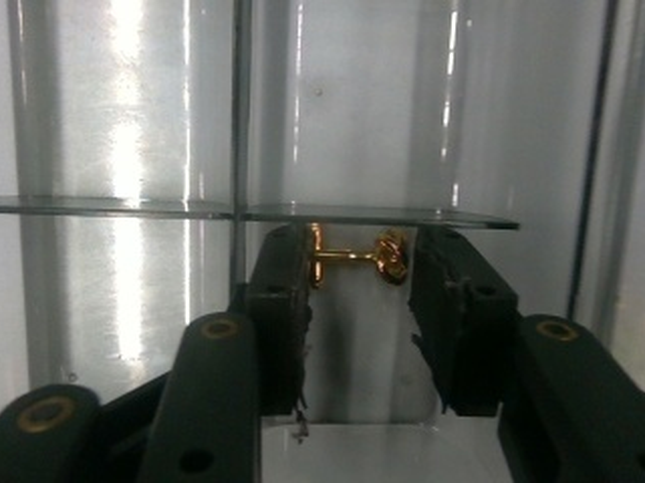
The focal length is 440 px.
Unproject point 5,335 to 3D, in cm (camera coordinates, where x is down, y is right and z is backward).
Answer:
(2.4, -8.2, -11.0)

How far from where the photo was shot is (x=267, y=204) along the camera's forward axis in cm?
11.0

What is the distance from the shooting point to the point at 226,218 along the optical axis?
11.0cm

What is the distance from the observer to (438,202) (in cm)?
11.3

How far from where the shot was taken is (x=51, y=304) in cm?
11.0

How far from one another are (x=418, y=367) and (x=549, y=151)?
6.7cm

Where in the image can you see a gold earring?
(355, 258)

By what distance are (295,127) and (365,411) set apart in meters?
0.079

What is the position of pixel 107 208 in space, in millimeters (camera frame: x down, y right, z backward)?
(-8, -53, -107)

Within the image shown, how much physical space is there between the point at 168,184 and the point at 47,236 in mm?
33

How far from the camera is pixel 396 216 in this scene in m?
0.111

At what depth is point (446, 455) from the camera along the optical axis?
0.411 ft

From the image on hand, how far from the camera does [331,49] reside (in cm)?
10.5

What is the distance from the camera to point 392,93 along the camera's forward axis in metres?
0.108

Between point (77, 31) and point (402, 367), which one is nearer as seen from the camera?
point (77, 31)

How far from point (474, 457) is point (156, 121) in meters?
0.126
